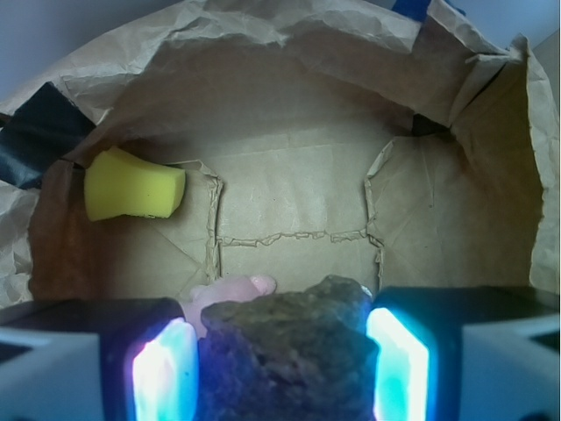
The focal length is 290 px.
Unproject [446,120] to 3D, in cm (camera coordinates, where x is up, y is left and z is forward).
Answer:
(4.9, -9.4, 14.6)

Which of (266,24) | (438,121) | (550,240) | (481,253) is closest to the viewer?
(550,240)

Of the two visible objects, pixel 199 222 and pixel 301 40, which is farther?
pixel 199 222

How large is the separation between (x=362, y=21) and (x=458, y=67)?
42mm

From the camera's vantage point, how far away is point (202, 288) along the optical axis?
0.577 feet

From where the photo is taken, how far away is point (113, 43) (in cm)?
10.4

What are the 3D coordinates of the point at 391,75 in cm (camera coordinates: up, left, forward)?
(7.0, -6.3, 14.3)

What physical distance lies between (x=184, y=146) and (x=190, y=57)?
0.278ft

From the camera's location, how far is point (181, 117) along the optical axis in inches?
7.32

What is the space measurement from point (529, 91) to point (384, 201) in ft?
0.358

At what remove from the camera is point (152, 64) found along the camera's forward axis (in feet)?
0.353

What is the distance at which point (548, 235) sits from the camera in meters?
0.094

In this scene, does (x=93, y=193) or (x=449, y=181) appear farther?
(x=449, y=181)

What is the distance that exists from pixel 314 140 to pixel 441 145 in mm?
87

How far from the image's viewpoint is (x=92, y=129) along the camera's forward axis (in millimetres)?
111

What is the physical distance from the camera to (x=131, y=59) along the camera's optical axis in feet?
0.344

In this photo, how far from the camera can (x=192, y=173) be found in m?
0.195

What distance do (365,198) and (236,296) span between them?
0.109 meters

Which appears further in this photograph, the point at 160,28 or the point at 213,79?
the point at 213,79

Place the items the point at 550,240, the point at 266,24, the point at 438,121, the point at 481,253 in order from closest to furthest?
the point at 550,240 < the point at 266,24 < the point at 438,121 < the point at 481,253

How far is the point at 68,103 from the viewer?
10.2cm

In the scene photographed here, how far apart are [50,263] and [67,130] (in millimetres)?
102

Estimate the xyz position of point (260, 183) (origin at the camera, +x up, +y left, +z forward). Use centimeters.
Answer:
(2.1, 0.4, 19.9)
